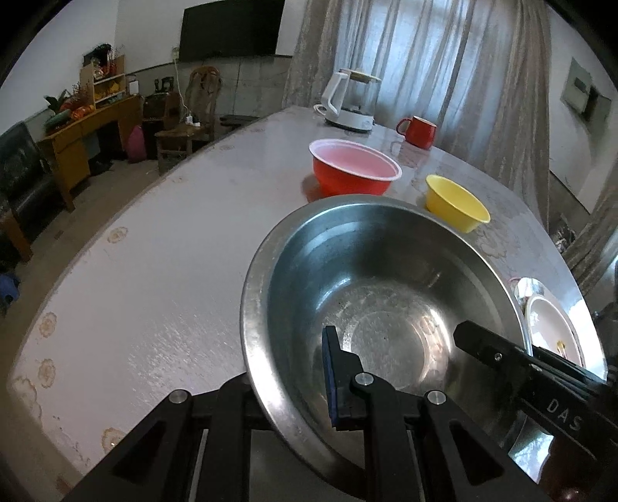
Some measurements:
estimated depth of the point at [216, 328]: 151 millimeters.
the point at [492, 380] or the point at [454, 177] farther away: The point at [454, 177].
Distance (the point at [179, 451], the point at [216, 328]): 112 millimeters.
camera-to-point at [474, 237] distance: 295 millimeters.
